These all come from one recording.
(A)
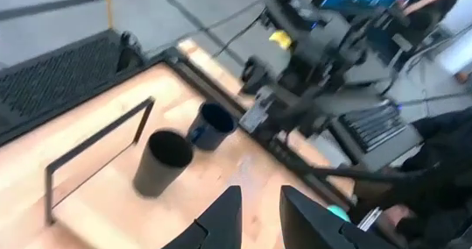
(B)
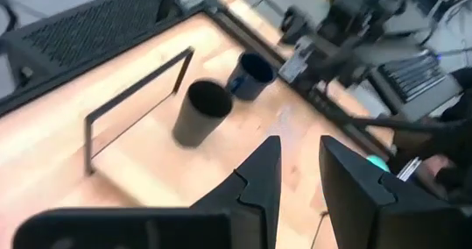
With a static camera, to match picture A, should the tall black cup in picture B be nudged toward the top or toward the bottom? Toward the bottom.
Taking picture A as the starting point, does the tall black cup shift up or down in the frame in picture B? Up.
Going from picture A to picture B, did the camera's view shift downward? Yes.
